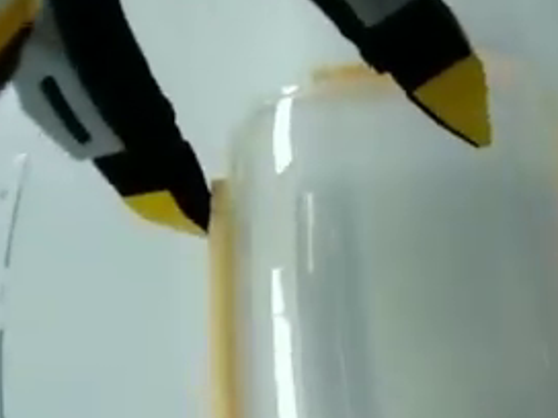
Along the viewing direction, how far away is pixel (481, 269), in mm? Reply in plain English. In camera coordinates, pixel (481, 269) has a depth of 196 millimeters.
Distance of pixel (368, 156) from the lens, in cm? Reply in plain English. From the viewpoint of this photo, pixel (368, 156) is 24.3 centimeters away.
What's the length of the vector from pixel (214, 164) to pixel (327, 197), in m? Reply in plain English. Going straight from pixel (214, 164) to pixel (327, 197) covers 0.084 meters.
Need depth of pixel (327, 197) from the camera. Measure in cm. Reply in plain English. In this image, the depth of pixel (327, 197) is roughly 24.3 centimeters.
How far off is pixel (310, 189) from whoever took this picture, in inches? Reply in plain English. Measured from the camera, pixel (310, 189) is 9.8 inches away.
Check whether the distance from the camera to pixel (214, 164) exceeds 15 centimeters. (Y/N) Y
